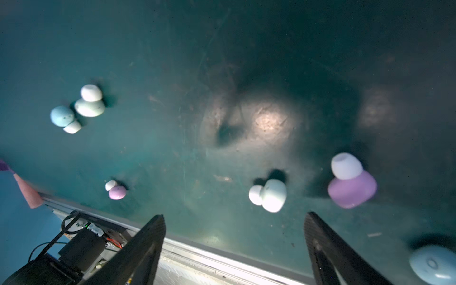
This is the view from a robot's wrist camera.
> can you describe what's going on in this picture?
a camera is looking down at a dark green surface with several small, rounded pieces in white, pale blue and pink-purple scattered over it. two dark gripper fingers poke in from the bottom edge. there's also a pale metallic-looking edge and some black cables at the lower left.
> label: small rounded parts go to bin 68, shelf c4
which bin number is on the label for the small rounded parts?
the label says they go to bin 68.
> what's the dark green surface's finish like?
it looks smooth and a bit shiny, with some light scuffs and scratches.
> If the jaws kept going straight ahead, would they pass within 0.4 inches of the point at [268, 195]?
no
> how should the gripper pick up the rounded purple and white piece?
close the fingers gently around its wider part, since a smooth rounded shape could slip or roll away.
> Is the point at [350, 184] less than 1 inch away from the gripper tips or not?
no
